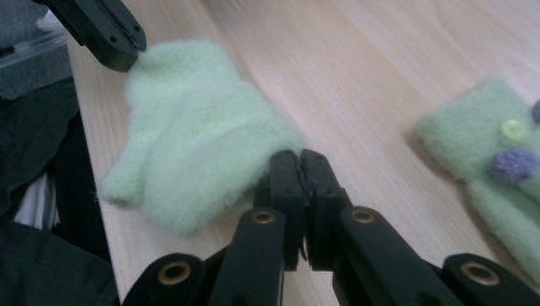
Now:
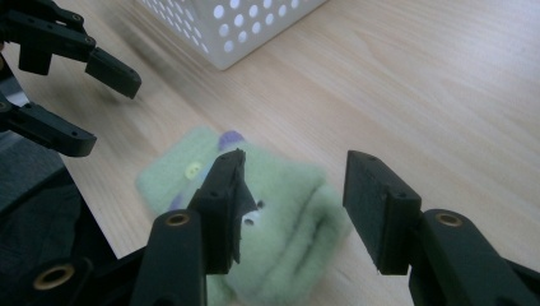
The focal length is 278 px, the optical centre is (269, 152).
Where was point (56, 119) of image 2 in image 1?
moved
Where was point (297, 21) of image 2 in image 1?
out of view
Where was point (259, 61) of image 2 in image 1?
out of view
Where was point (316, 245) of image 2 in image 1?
hidden
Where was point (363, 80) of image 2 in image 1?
[415, 40]
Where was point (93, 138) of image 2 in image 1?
moved
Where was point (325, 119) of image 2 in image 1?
[358, 70]
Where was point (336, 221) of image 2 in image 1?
hidden
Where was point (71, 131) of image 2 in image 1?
moved
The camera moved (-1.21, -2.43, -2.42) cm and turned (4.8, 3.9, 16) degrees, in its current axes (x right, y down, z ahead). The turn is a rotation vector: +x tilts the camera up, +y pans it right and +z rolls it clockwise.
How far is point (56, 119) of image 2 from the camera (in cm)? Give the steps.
Same point in image 1: it moved, so can't triangulate
Depth: about 16.7 cm
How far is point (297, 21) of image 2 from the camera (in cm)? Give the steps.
Same point in image 1: out of view, so can't triangulate
Depth: about 26.2 cm
